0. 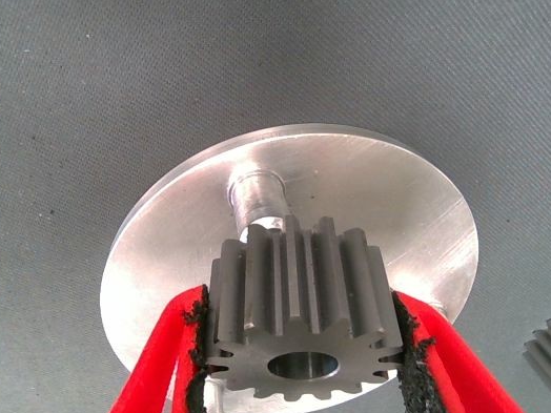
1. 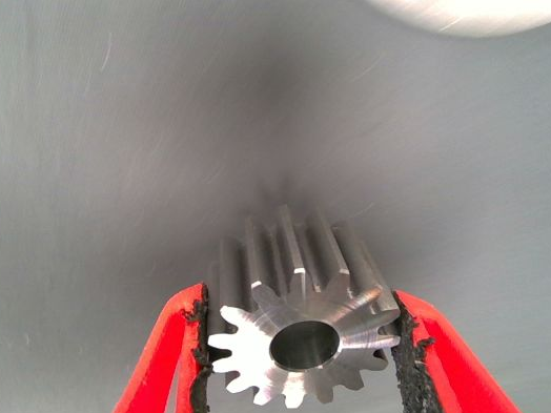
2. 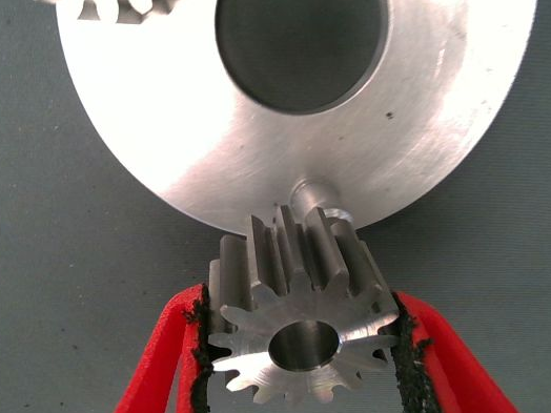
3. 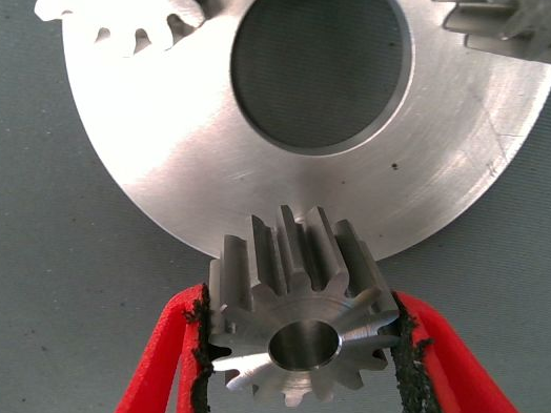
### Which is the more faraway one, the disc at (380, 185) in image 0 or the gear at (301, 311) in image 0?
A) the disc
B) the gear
A) the disc

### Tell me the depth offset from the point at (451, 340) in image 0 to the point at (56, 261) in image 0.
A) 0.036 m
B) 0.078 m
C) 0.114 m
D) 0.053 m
D) 0.053 m

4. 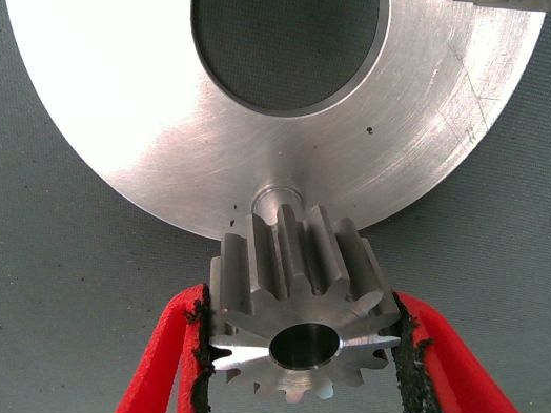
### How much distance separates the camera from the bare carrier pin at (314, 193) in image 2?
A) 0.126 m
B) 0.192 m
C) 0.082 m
A) 0.126 m

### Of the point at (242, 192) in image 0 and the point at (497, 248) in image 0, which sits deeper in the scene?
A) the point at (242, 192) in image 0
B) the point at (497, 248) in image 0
B) the point at (497, 248) in image 0

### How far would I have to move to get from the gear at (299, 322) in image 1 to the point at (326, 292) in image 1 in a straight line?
0.013 m.

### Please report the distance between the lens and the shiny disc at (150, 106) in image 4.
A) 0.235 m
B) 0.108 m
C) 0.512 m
B) 0.108 m

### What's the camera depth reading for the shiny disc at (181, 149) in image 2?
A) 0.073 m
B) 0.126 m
B) 0.126 m

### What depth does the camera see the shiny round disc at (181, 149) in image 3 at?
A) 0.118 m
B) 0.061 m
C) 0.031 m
A) 0.118 m

